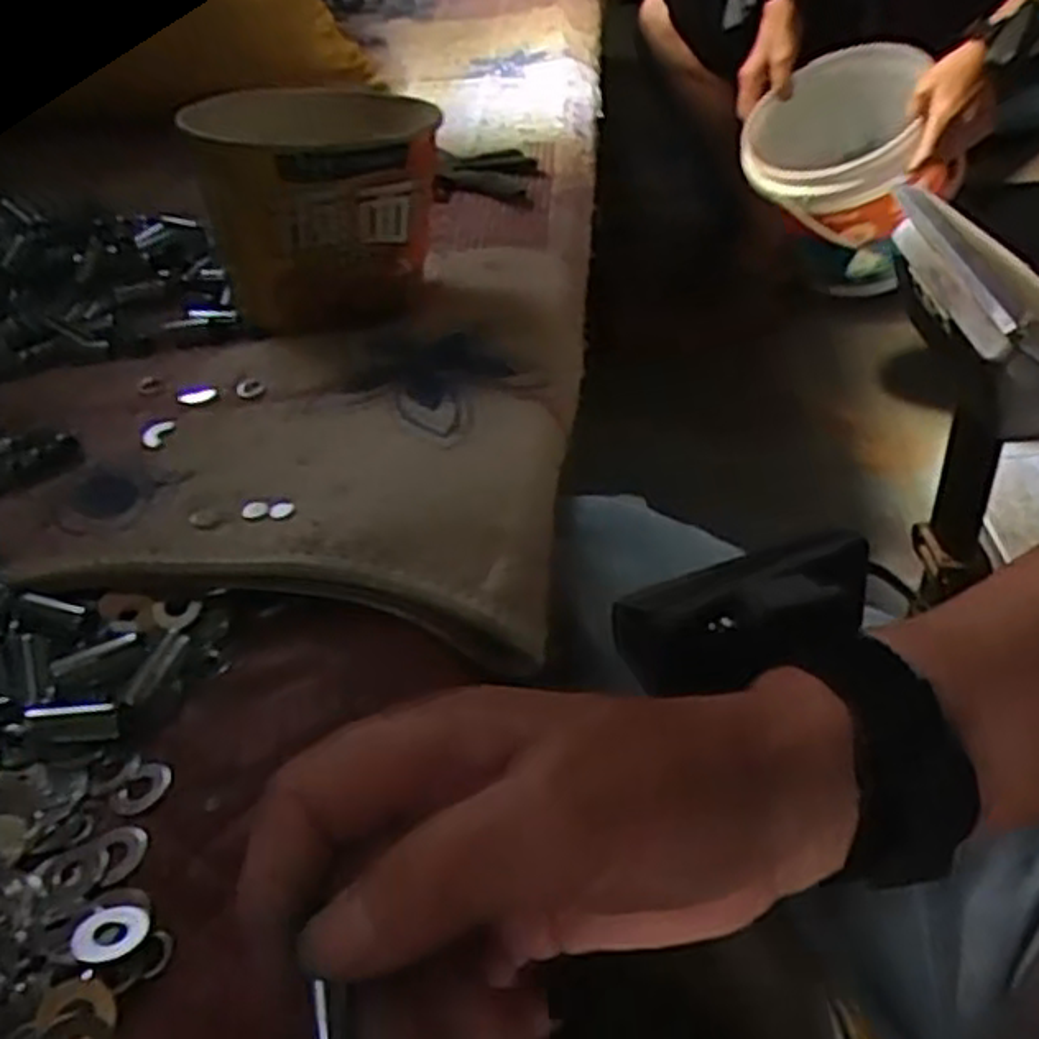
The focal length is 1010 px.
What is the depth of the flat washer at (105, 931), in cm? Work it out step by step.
Opposite edges: (71, 935), (148, 935)
Real span: about 2.3 cm
Span in pixels = 148 - 71 = 77 px
Depth = focal length * real span / span in pixels = 1010 * 2.3 / 77 = 30.2 cm
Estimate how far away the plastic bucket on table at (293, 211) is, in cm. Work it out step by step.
Opposite edges: (175, 123), (441, 123)
Real span: about 15.7 cm
Span in pixels = 441 - 175 = 266 px
Depth = focal length * real span / span in pixels = 1010 * 15.7 / 266 = 59.6 cm
